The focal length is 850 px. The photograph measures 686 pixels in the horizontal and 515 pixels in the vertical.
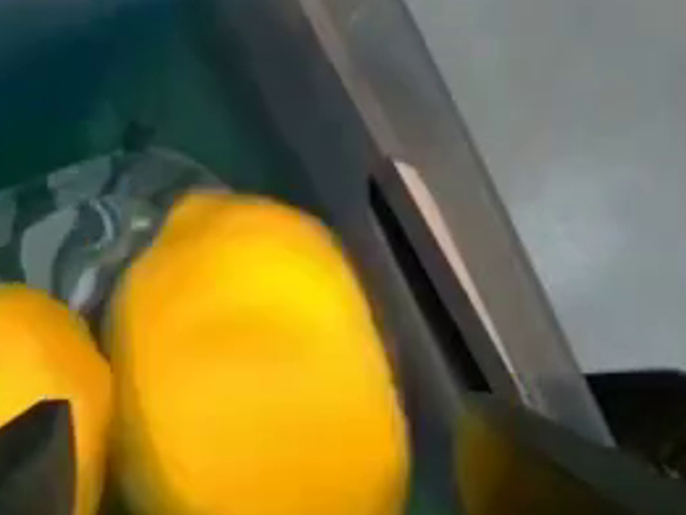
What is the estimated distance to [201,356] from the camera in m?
0.145

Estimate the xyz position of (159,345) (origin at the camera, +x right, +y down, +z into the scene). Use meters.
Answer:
(-0.032, 0.015, 0.144)

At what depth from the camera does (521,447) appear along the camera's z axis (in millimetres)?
93

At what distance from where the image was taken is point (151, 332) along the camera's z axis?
5.71 inches

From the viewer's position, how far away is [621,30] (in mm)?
286

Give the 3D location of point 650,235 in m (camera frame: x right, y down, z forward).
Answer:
(0.088, -0.006, 0.275)

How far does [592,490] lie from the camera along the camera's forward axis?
8.2cm

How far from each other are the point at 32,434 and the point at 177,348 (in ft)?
0.187

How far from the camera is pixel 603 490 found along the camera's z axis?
0.269ft

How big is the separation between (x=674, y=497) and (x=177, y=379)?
84mm

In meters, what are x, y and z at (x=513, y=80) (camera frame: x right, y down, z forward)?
(0.048, -0.051, 0.266)

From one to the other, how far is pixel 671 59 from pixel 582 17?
33 mm

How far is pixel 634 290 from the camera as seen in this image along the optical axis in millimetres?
268

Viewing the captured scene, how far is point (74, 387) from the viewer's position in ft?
0.451

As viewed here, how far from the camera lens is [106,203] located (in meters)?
0.200
